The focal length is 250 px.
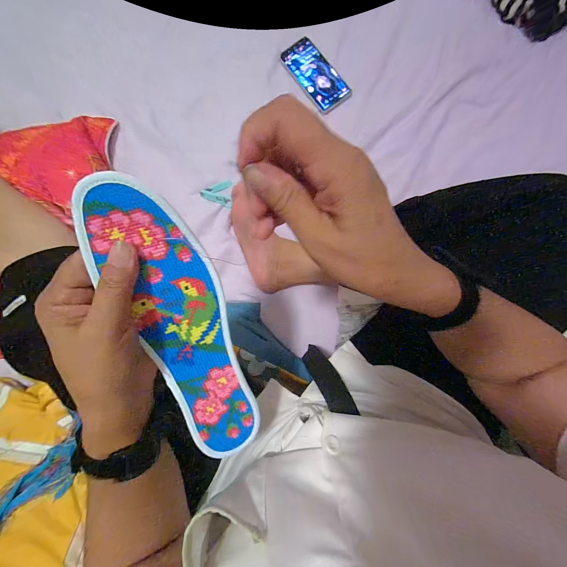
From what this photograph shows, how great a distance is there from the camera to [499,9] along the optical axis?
49.8 cm

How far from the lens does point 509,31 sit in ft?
1.639

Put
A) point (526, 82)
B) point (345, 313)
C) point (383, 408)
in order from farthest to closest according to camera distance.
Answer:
point (526, 82), point (345, 313), point (383, 408)

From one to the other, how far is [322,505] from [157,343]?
17.6cm

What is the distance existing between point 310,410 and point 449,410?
0.153 meters

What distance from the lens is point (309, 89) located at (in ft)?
1.703

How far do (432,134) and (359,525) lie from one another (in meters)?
0.628

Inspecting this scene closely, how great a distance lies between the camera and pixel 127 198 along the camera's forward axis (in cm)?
15.8

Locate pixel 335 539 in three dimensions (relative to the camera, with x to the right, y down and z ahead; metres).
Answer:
(0.034, 0.171, 0.166)

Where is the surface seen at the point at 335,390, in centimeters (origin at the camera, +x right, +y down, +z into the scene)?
(6.1, 12.7, 29.3)

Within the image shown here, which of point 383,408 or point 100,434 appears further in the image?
point 383,408

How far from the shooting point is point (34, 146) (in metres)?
0.424

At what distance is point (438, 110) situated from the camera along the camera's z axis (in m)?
0.497

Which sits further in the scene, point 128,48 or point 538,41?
point 128,48

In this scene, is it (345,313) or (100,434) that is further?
(345,313)

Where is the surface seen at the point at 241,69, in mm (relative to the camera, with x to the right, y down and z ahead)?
(-91, -465, 540)

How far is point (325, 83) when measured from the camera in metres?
0.515

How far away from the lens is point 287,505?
190 millimetres

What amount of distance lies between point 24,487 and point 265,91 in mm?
772

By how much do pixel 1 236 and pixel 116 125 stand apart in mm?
302

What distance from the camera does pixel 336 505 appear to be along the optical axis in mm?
184

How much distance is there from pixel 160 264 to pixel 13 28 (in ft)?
3.102

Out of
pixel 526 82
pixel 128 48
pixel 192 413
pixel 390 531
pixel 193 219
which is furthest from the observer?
pixel 128 48
